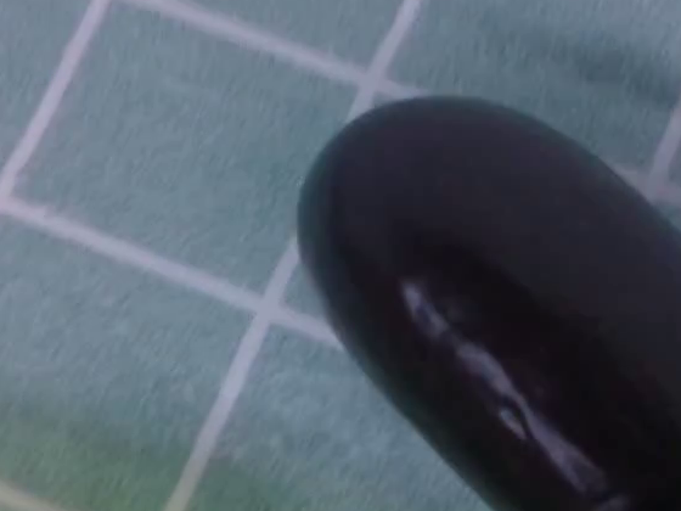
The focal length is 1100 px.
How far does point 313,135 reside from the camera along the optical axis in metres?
0.183

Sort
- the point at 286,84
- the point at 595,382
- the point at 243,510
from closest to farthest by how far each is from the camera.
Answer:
the point at 595,382
the point at 243,510
the point at 286,84

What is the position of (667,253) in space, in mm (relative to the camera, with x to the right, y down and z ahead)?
(40, 0, 131)

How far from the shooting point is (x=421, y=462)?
16.4 cm

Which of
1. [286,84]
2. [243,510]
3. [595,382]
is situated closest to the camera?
[595,382]

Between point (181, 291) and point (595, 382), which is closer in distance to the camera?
point (595, 382)

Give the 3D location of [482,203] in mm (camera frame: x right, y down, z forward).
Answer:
(17, -6, 132)

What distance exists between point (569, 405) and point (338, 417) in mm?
55

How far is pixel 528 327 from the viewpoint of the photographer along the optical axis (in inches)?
4.84

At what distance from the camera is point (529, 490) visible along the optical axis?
0.122 metres

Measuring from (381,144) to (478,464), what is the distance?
0.138ft

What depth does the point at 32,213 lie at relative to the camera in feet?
0.610

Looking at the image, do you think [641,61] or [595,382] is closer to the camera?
[595,382]

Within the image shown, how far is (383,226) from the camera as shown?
134 millimetres

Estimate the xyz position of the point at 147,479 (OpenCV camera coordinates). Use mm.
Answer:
(-29, 34, 169)

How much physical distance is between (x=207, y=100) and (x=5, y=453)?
6.4 cm

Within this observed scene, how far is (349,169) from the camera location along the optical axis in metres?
0.141

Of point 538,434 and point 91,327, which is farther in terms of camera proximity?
point 91,327

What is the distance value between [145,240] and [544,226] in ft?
0.248

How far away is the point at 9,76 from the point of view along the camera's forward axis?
0.638ft

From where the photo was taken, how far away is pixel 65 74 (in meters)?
0.193

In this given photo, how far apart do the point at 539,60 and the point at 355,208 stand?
0.060 m

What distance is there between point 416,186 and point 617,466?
42 millimetres
